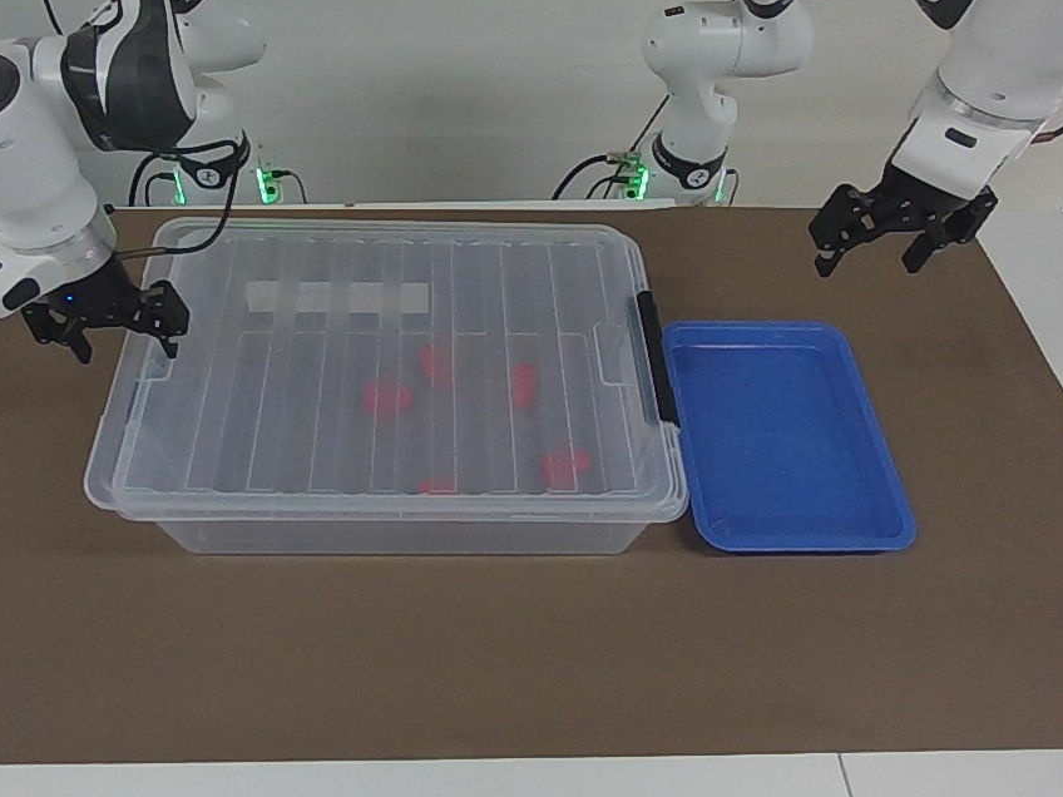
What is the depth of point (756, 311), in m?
1.133
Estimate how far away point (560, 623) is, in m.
0.865
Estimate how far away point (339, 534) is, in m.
0.920
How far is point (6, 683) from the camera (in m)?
0.816
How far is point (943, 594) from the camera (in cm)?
89.5
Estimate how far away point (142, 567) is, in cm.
89.4
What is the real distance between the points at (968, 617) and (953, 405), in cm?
29.8
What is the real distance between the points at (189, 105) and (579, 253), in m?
0.495
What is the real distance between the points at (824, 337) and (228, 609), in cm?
86.0
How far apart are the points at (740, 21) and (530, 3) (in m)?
0.632
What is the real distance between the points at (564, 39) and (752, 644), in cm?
132.5
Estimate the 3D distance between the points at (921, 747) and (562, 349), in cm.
55.6
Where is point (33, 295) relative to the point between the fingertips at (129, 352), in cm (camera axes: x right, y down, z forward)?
-0.5, -4.8, -18.2
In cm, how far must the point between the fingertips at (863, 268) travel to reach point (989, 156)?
21.0
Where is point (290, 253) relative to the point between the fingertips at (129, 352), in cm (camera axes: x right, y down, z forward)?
15.1, -12.2, 10.7
